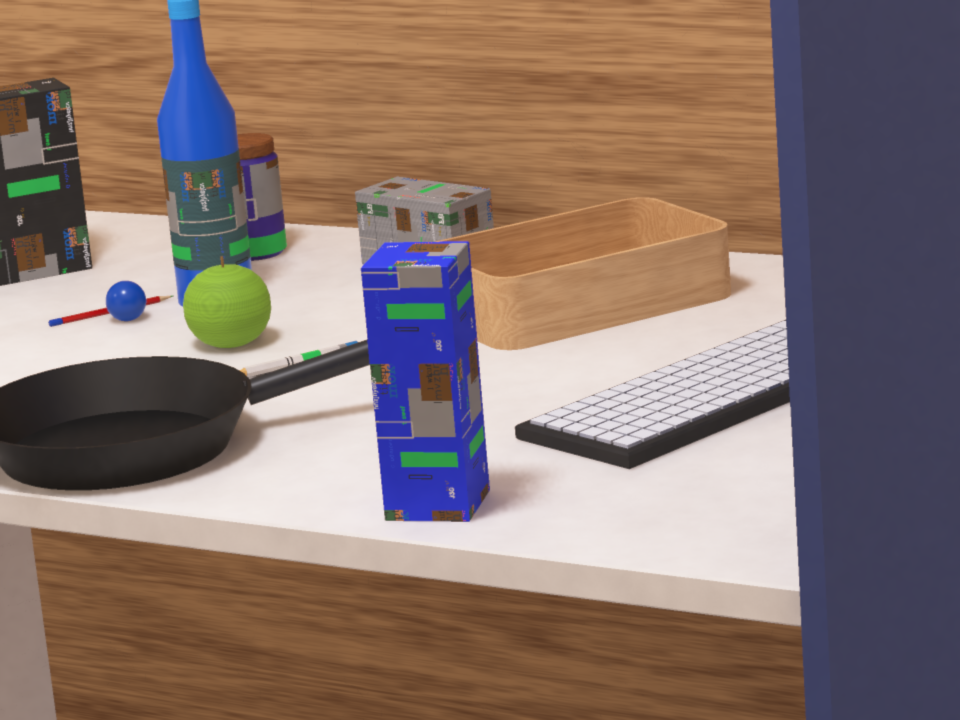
i need the depth for the spot at column 114, row 303
Use centimetres. Reply in plain English.

The estimated depth of the spot at column 114, row 303 from the camera is 281 centimetres.

how far apart the pencil located at column 97, row 312 and the keyboard located at column 671, row 403
Use centimetres. Reply in plain English.

A straight line from the pencil located at column 97, row 312 to the keyboard located at column 671, row 403 would be 70 centimetres long.

How far from the camera would you say the box located at column 419, row 212 is (centimetres)? Reply in plain English.

The box located at column 419, row 212 sits 288 centimetres from the camera.

Let me check the distance from the spot at column 86, row 294 to the box located at column 419, row 212. Use centimetres. Reply in plain English.

The Euclidean distance from the spot at column 86, row 294 to the box located at column 419, row 212 measures 35 centimetres.

